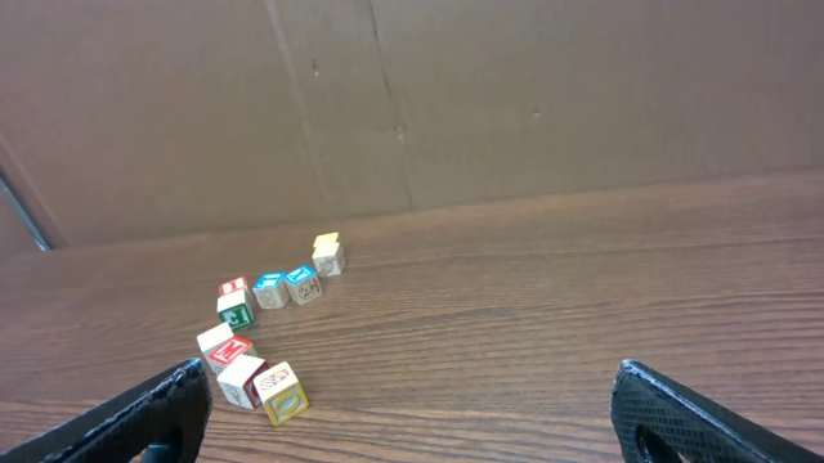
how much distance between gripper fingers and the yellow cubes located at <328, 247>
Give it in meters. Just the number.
0.443
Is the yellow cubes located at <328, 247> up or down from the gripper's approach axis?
down
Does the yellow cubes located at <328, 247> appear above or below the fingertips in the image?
above
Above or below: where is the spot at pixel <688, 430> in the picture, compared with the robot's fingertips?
below
